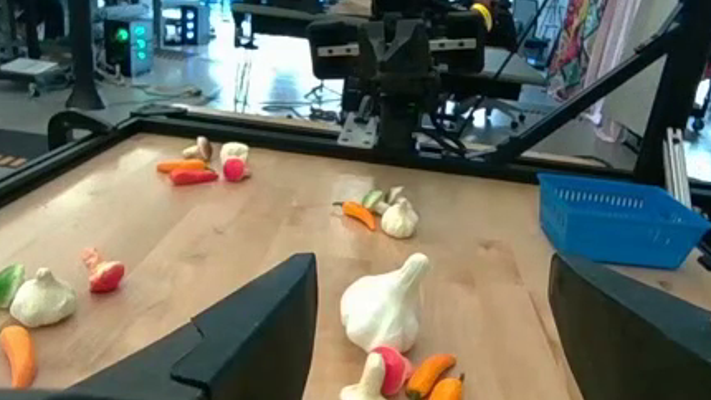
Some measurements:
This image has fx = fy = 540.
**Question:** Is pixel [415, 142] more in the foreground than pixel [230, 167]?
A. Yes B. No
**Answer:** B. No

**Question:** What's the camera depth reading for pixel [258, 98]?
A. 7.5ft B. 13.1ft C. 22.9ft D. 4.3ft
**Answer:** B. 13.1ft

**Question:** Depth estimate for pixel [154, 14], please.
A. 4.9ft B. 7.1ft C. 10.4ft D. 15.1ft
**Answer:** D. 15.1ft

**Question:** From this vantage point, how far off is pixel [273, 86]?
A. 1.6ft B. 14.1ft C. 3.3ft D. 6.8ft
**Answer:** B. 14.1ft

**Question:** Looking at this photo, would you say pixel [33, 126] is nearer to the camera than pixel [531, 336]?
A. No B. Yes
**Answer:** A. No

